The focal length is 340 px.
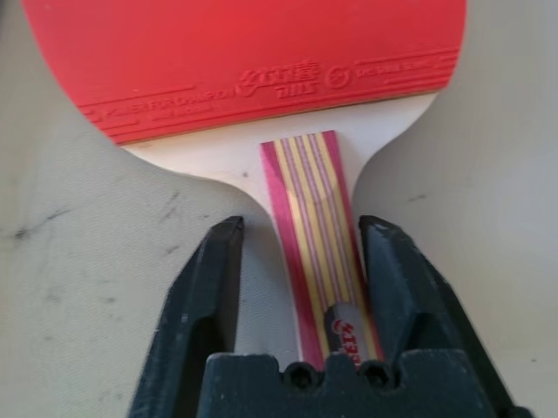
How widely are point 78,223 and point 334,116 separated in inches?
3.76

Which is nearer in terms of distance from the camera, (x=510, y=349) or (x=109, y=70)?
(x=109, y=70)

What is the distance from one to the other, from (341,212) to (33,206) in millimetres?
106

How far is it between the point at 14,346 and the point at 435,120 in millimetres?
175

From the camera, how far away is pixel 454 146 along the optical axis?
136mm

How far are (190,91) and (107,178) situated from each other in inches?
1.94

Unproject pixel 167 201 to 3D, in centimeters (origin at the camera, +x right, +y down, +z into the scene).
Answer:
(-3.9, -0.3, 12.4)

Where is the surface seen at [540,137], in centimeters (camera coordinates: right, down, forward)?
(10.7, -3.0, 13.8)

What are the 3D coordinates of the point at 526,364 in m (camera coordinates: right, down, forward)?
(0.098, 0.061, 0.134)

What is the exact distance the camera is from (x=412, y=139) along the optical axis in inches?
5.31

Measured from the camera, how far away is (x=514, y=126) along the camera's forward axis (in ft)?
0.452

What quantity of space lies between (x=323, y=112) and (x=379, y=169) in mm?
41

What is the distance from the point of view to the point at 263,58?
97 millimetres

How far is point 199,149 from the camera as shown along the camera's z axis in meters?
0.103

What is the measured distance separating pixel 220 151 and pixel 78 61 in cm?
4.5

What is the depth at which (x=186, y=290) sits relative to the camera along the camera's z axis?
0.081 m

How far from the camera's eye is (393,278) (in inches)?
3.34

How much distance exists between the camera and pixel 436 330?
2.84 inches

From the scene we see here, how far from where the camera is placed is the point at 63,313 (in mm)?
119

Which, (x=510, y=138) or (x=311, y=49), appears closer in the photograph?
(x=311, y=49)
